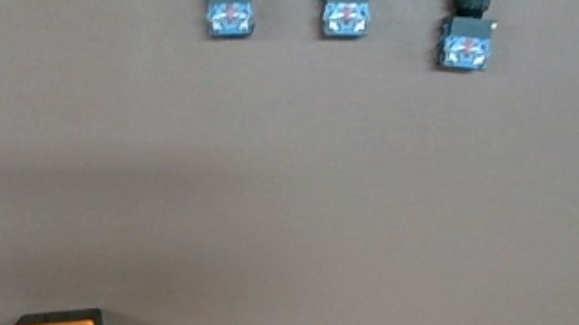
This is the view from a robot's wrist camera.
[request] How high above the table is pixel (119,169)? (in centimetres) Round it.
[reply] 0 cm.
